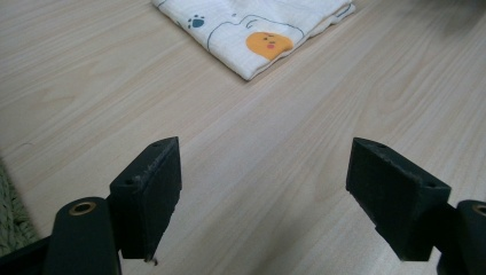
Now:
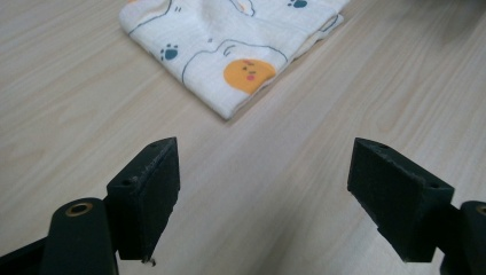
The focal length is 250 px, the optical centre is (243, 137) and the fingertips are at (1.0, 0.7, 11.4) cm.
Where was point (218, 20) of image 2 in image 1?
out of view
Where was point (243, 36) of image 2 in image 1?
[265, 13]
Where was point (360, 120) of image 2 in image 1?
[369, 90]
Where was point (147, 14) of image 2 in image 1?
out of view
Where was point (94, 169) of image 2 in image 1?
[120, 114]
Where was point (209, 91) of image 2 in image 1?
[232, 54]
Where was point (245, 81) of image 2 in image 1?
[266, 49]
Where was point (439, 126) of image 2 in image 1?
[440, 101]
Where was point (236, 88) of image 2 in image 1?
[257, 54]
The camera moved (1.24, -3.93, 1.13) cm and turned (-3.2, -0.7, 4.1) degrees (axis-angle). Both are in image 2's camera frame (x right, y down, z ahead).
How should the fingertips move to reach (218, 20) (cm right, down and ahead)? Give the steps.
In image 1: out of view, so can't triangulate
Depth by eye ≈ 20.1 cm
Right of the camera = (x − centre x) × depth ÷ focal length = (218 − 243) × 20.1 ÷ 250 = -2.0 cm
Down from the camera = (y − centre y) × depth ÷ focal length = (20 − 137) × 20.1 ÷ 250 = -9.4 cm
Offset = (right, down, depth) − fingertips = (-2.0, -9.4, 20.1) − (1.0, 0.7, 11.4) = (-3.0, -10.1, 8.7) cm
Between the fingers? no
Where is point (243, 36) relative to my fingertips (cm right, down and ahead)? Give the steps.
In image 1: (265, 13)
Lens distortion: small
Corrected for the turn = (265, 13) rotated by (3.2, 0.7, -4.1) degrees = (259, -6)
Parallax in y = -6 − 36 = -42 px
Pixels from centre = -6 − 137 = -143 px
Depth = (focal length × move down − pixels from centre × move ahead) ÷ parallax = (250 × (-3.93) − (-143) × 1.13) ÷ (-42) = (-982.5 − (-161.59)) ÷ (-42) = -820.91 ÷ (-42) = 19.5 cm
Right of the camera = (x − centre x) × depth ÷ focal length = (243 − 243) × 19.5 ÷ 250 = 0.0 cm
Down from the camera = (y − centre y) × depth ÷ focal length = (36 − 137) × 19.5 ÷ 250 = -7.9 cm
Offset = (right, down, depth) − fingertips = (0.0, -7.9, 19.5) − (1.0, 0.7, 11.4) = (-1.0, -8.6, 8.1) cm
Between the fingers? no
